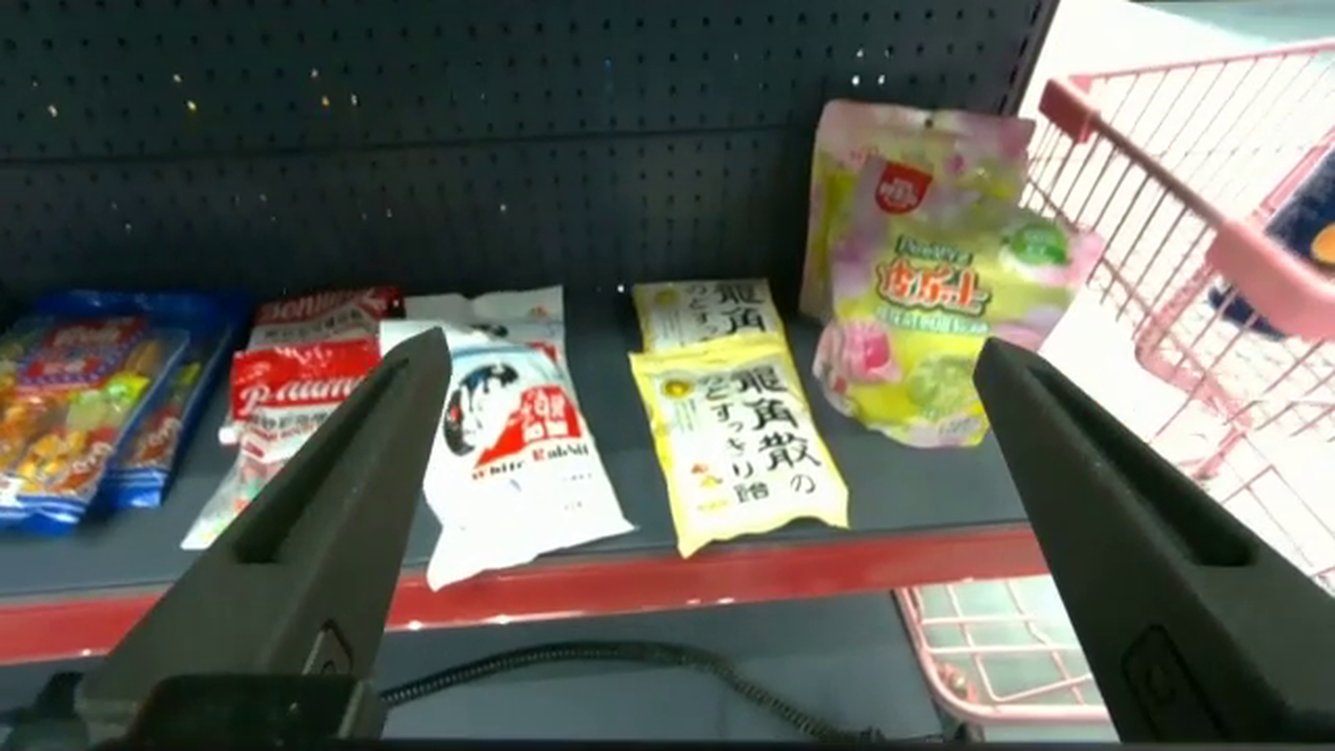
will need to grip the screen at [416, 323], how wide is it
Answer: not in frame
Quick one: is the snack bags at [731, 418] under 0.3 m wide? Yes or no?
Answer: yes
